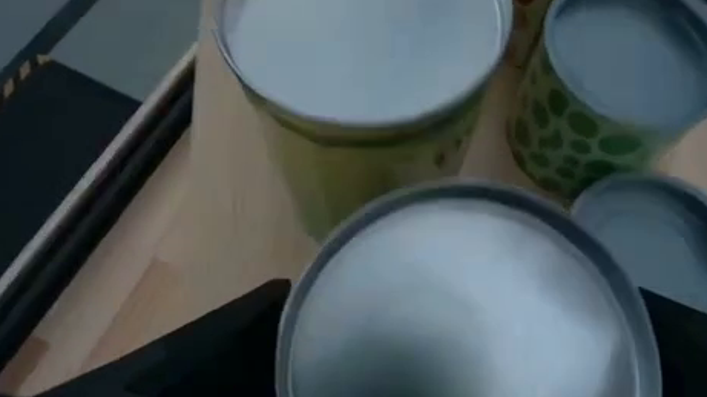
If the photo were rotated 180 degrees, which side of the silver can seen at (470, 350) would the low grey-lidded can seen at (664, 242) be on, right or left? left
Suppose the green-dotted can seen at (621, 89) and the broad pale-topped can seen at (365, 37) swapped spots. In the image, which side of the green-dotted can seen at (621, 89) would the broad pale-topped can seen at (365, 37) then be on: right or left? right
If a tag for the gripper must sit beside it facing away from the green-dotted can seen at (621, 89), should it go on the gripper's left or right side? left
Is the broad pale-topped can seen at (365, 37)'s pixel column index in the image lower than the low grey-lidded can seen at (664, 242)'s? yes
